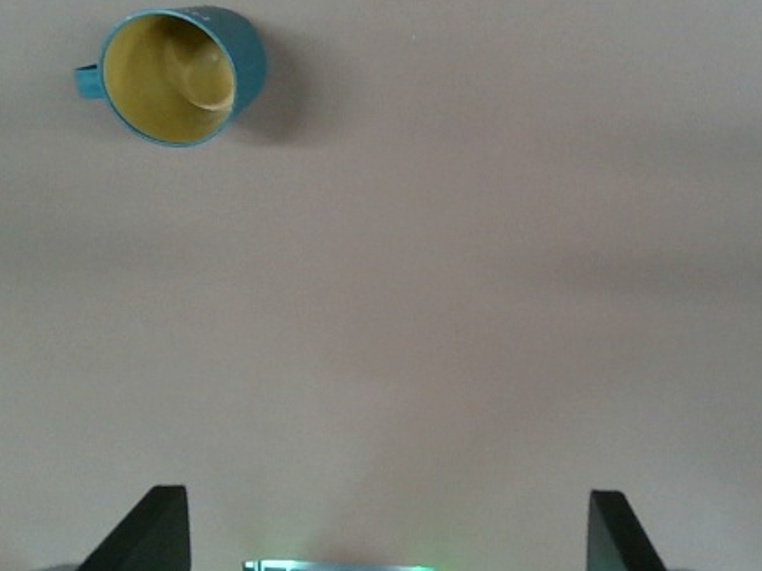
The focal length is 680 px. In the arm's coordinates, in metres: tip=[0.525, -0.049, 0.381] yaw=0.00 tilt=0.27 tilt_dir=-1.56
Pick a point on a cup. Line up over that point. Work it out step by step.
Cup: pixel (179, 71)
Where the gripper would land: (418, 149)
Offset right in the image ~ -0.173 m
Offset up in the image ~ 0.060 m
Image right, in the arm's axes = (cos(yaw), sin(yaw)) = (cos(0.00), sin(0.00)) = (1.000, 0.000)
Image up, in the arm's axes = (-sin(yaw), cos(yaw)) = (0.000, 1.000)
Move = offset right * image right + offset up * image up = -0.173 * (1.000, 0.000) + 0.060 * (0.000, 1.000) = (-0.173, 0.060) m
New position = tip + move = (0.525, -0.049) + (-0.173, 0.060) = (0.352, 0.011) m
Length of the move = sqrt((-0.173)**2 + 0.060**2) = 0.183 m
Lined up before moving (within 0.02 m)? 0.183 >= 0.02, so no
